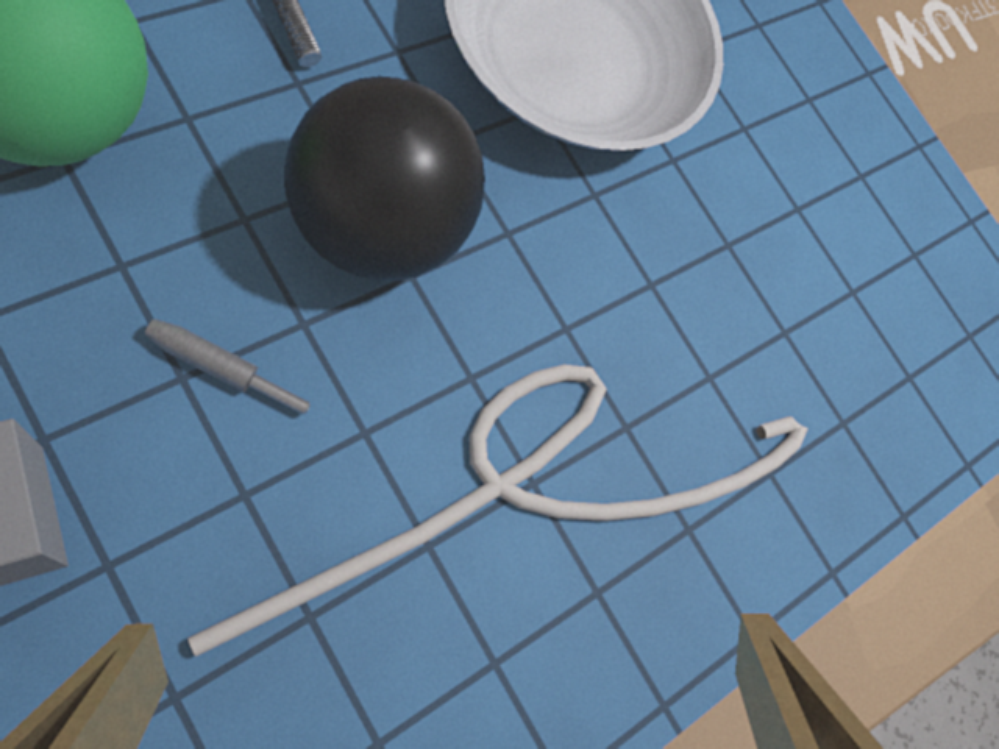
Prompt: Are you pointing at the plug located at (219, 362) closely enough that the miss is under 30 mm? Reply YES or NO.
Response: NO

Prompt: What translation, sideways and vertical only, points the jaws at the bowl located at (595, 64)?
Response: right by 36 mm / up by 46 mm

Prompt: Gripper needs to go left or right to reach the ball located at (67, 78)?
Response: left

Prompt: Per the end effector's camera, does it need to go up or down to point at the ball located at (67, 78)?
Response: up

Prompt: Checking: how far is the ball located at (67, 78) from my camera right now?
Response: 202 mm

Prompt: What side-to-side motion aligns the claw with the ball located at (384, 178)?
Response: left by 26 mm

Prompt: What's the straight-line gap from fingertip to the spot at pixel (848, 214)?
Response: 286 mm

